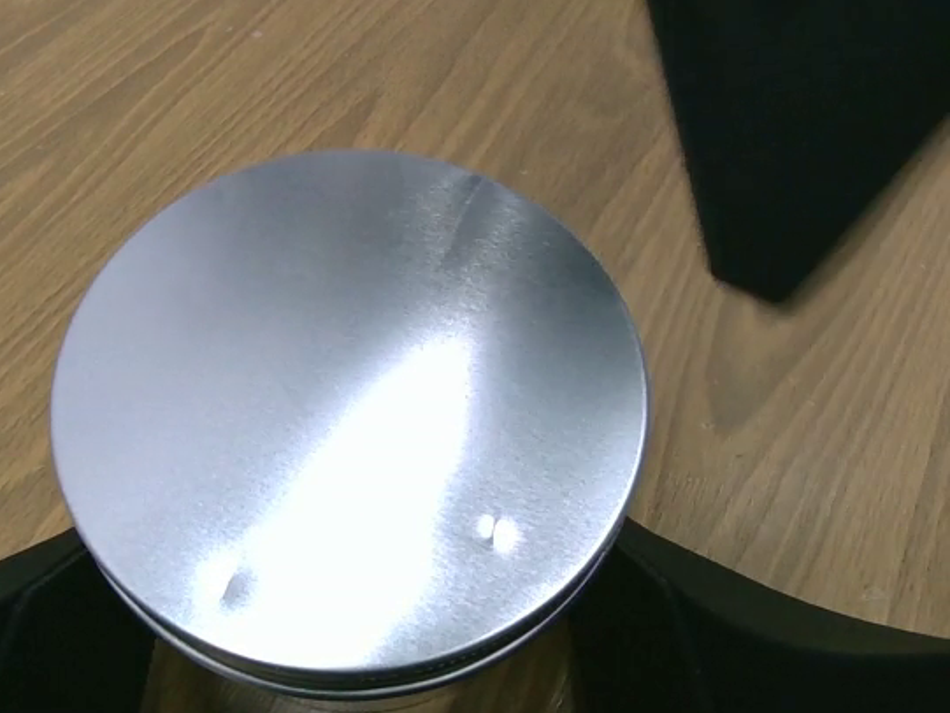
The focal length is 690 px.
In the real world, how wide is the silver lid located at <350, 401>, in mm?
78 mm
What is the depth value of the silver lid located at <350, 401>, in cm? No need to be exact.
9 cm
